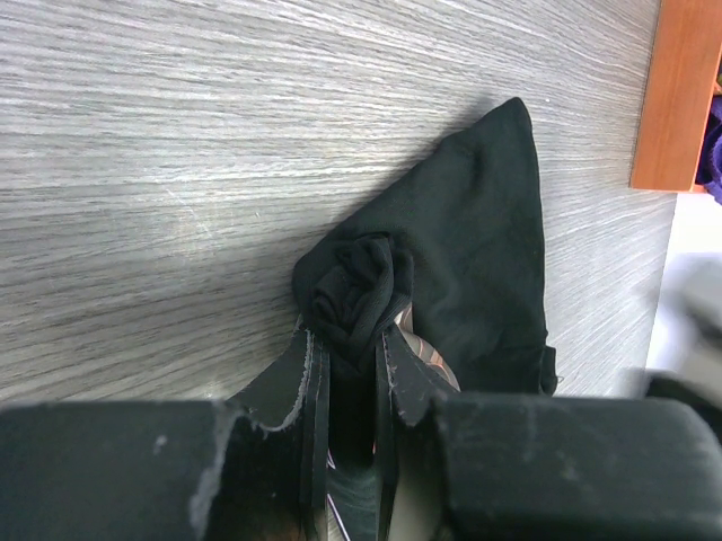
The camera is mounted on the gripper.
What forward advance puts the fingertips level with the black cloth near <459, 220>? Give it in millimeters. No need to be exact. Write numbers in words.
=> sixty-eight millimetres
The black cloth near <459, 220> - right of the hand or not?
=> yes
